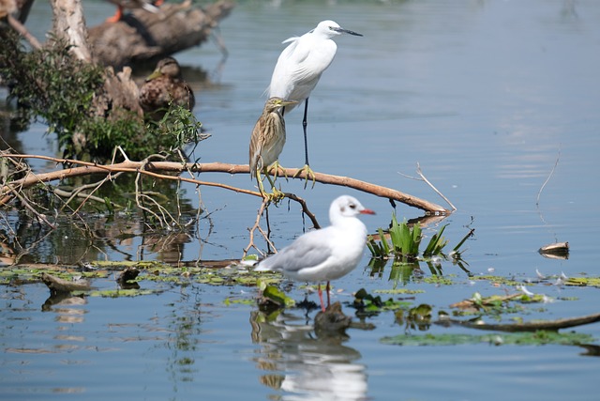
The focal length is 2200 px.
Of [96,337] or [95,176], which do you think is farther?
[95,176]

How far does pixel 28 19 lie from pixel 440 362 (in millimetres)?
63276

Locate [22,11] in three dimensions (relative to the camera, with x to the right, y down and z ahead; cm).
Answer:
(-554, -377, 4400)

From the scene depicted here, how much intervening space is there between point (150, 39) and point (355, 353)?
3983 centimetres

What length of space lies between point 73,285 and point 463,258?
4359 mm

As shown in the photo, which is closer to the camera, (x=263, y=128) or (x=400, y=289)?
(x=400, y=289)

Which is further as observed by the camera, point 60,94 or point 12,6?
point 12,6

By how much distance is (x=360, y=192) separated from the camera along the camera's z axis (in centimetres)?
2744

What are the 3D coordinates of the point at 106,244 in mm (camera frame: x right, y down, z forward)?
(-1962, 447, 22312)

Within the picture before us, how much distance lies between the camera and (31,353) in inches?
594

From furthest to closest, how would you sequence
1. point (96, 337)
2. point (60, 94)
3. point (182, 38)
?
point (182, 38), point (60, 94), point (96, 337)

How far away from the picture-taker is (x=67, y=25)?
113 feet

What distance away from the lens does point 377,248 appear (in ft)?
66.4

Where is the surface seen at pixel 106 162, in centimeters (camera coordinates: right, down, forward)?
(-283, -55, 3216)

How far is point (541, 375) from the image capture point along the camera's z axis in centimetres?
1402

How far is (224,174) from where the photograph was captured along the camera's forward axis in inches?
1180

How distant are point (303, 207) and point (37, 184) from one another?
11.0 ft

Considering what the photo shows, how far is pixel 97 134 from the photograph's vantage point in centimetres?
3144

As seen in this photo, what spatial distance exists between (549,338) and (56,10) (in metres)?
20.6

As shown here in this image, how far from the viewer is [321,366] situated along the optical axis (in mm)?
14461

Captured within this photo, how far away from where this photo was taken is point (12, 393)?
1375 cm

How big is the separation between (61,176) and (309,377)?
906 cm

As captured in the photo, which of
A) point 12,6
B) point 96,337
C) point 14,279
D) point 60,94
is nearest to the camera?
point 96,337
